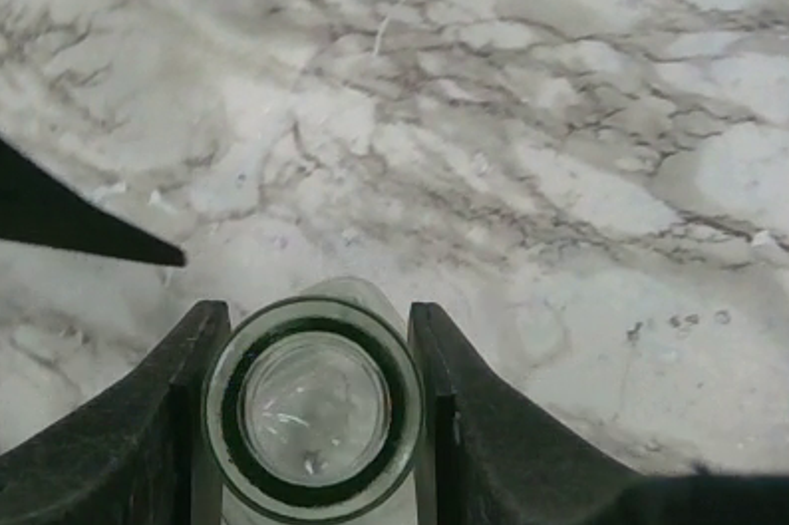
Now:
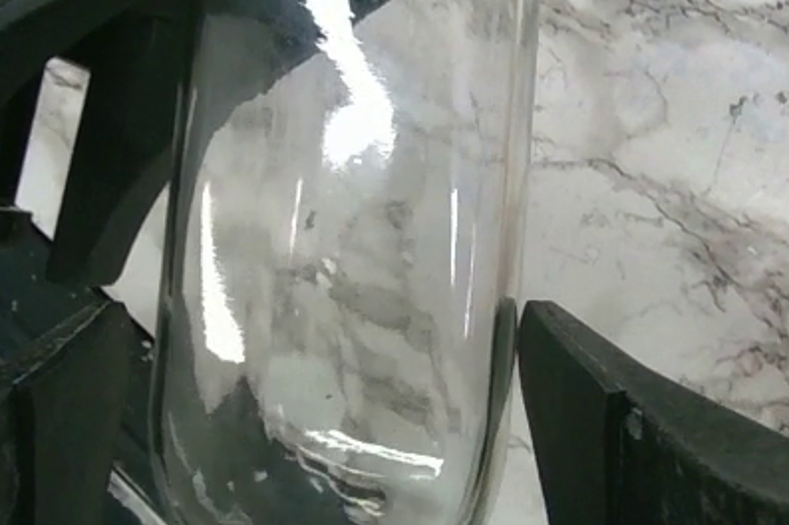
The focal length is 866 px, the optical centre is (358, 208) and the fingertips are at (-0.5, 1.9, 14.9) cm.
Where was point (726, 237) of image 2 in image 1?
[638, 462]
